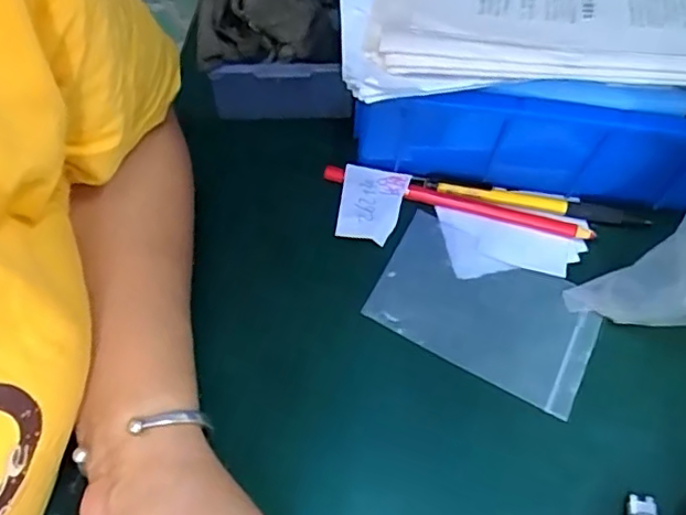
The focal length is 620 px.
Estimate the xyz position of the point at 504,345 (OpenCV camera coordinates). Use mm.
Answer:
(91, 50, 349)

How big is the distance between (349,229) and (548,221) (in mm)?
125

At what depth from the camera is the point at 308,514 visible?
30.5cm

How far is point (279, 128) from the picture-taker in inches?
16.30

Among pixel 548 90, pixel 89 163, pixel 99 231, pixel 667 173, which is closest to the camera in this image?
pixel 89 163

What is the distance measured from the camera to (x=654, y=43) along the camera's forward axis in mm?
295

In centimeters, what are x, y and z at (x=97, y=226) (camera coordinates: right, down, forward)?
(-11.3, -1.4, 28.8)

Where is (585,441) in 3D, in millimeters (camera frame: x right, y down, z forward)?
(127, 97, 326)

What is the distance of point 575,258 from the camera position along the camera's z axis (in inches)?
14.83

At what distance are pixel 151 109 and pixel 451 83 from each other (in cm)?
14.8

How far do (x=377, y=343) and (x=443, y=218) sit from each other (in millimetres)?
95

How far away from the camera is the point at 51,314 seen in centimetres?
23.0

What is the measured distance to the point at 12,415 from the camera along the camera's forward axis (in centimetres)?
22.2

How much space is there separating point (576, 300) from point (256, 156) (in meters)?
0.21

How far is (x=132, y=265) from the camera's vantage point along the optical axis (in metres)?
0.29

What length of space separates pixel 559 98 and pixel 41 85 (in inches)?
9.75

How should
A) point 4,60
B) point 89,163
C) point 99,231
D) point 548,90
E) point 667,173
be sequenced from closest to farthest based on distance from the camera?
point 4,60
point 89,163
point 99,231
point 548,90
point 667,173

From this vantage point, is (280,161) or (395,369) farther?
(280,161)

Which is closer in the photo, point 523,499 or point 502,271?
point 523,499

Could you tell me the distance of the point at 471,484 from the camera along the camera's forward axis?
314 mm

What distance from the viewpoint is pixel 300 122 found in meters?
0.42

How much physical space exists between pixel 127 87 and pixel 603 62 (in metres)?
0.22

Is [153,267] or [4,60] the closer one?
[4,60]
